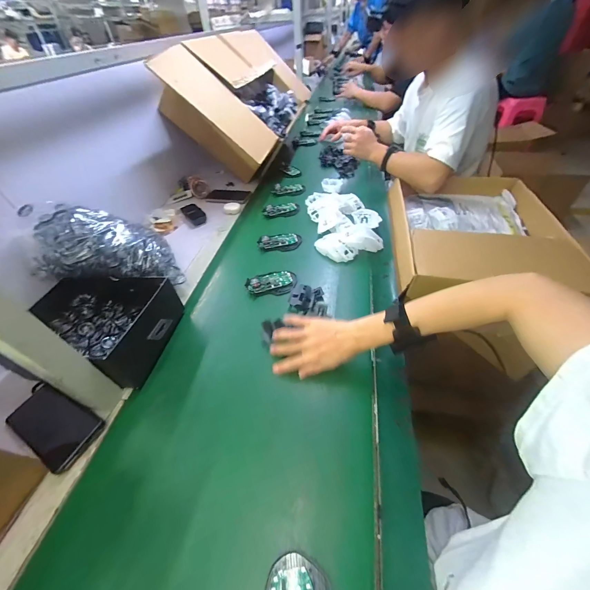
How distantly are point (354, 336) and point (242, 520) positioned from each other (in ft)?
1.157

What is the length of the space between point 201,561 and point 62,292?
1.767ft

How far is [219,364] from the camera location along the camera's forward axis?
1.695 feet

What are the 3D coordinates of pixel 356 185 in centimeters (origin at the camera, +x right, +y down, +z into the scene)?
(22.7, -40.3, 99.2)

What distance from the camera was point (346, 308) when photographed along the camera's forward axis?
554mm

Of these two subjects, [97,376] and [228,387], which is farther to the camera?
[228,387]

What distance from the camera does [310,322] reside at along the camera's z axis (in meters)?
0.445

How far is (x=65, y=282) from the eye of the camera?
54.8cm

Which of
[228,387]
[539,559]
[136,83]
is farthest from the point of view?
[136,83]

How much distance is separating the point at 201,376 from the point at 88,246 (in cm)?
33.7

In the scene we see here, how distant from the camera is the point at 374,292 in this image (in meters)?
0.590

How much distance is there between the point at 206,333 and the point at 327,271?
316 mm

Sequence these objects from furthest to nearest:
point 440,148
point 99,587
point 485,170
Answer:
point 485,170, point 440,148, point 99,587

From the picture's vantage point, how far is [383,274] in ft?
2.055

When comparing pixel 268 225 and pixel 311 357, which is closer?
pixel 311 357

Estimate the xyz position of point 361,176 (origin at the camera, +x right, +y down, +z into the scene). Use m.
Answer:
(0.256, -0.457, 1.038)

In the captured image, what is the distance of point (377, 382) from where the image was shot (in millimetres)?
436

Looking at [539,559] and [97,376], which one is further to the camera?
[97,376]

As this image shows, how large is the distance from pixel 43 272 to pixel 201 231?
39.8 cm

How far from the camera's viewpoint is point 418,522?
0.329 metres

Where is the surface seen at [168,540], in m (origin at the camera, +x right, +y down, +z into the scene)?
(-0.177, 0.344, 0.375)

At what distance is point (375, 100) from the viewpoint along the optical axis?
1.907 meters

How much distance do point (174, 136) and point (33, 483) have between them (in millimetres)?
1103
